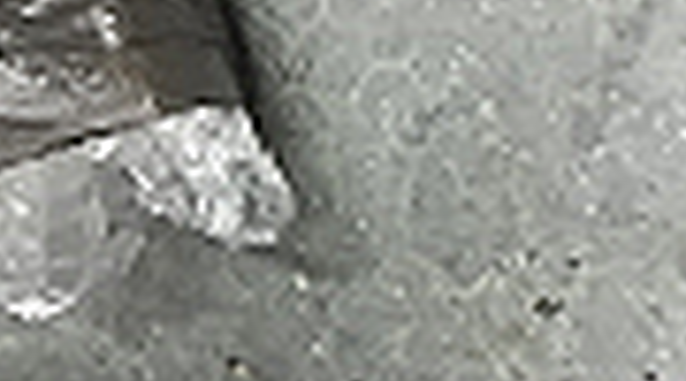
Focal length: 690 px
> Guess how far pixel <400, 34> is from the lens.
~32.2cm
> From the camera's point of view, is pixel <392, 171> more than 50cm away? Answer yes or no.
No
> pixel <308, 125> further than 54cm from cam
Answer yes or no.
No
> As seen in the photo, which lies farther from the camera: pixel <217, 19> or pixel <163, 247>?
Pixel <163, 247>
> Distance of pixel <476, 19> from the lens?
~29.8cm
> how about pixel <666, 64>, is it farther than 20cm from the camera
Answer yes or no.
Yes
